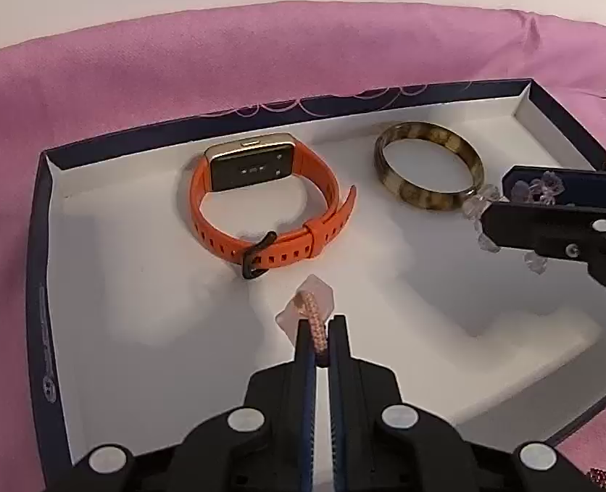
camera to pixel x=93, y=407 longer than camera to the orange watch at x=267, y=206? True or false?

False.

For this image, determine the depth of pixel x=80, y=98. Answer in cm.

24.4 cm.

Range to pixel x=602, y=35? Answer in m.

0.346 m.

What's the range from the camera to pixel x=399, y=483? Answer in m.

0.069 m.

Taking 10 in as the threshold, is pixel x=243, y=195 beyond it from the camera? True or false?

False.

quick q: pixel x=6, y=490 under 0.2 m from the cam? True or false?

True.

